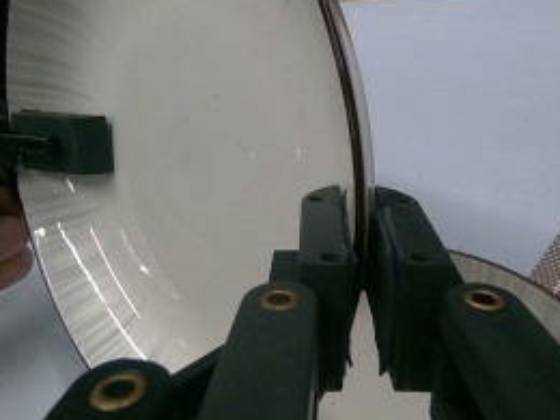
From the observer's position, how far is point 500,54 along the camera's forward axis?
326mm

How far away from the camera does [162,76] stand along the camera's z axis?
17.5 centimetres

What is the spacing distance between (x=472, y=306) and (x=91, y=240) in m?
0.18

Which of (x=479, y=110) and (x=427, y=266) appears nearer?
(x=427, y=266)

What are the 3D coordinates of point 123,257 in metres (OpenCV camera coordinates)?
(-0.065, 0.020, 0.204)

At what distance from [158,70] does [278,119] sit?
0.214 feet

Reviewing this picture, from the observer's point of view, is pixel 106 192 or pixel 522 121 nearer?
pixel 106 192

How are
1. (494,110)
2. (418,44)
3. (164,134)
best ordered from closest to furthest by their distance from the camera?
(164,134)
(494,110)
(418,44)

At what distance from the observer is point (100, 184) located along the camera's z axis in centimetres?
20.8

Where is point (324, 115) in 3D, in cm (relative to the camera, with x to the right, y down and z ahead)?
(1.1, -2.4, 11.7)

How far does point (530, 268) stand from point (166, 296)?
152mm

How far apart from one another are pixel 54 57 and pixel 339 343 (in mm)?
177

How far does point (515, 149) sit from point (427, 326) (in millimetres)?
208

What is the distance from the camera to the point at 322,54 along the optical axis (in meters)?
0.11

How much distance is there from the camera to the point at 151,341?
19.1 centimetres

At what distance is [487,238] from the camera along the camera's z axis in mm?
212

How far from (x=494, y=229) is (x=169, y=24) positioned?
0.17 meters

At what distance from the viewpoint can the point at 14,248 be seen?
0.825 ft

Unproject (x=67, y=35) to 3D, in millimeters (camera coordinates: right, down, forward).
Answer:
(-83, -68, 191)

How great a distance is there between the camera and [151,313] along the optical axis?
0.19 m

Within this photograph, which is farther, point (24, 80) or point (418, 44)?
point (418, 44)

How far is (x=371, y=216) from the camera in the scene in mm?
97

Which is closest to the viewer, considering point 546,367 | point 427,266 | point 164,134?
point 546,367
